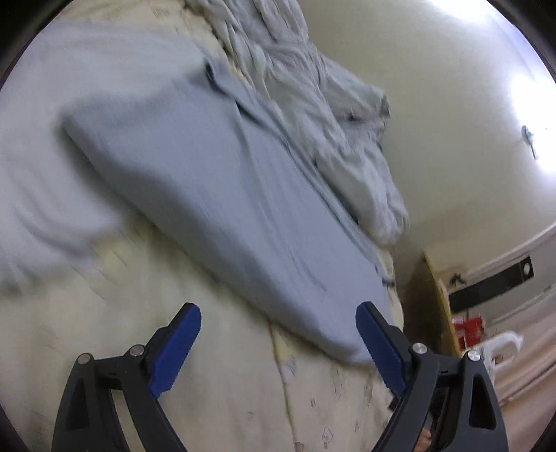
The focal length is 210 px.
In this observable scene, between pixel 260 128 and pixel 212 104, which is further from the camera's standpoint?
pixel 260 128

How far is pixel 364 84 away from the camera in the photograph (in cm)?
73.3

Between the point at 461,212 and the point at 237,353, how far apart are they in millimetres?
1294

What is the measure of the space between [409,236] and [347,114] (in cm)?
72.2

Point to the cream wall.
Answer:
(452, 104)

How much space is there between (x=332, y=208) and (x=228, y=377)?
35.5 cm

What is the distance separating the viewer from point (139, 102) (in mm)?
122

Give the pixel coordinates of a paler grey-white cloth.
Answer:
(46,166)

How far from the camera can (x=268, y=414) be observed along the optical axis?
11.8cm

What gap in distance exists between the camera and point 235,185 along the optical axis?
189 millimetres

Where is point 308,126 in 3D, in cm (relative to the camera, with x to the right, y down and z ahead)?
(6.5, -25.3, 41.6)

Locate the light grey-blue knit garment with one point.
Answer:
[222,194]

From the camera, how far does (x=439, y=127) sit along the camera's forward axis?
762 millimetres

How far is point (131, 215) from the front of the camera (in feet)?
0.349

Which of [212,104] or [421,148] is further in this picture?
[421,148]

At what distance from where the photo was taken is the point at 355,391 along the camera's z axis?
236mm

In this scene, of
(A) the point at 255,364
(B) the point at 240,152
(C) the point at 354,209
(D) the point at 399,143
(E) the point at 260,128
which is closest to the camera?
(A) the point at 255,364

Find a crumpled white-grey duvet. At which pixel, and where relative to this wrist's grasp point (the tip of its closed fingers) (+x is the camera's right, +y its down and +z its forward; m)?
[341, 115], offset (0.258, -0.554, 0.611)

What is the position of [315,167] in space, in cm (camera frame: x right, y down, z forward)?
(7.7, -15.7, 42.5)

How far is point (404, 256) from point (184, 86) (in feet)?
4.093

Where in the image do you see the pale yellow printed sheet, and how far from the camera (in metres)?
(242, 399), 0.110 metres

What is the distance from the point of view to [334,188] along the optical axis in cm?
46.2
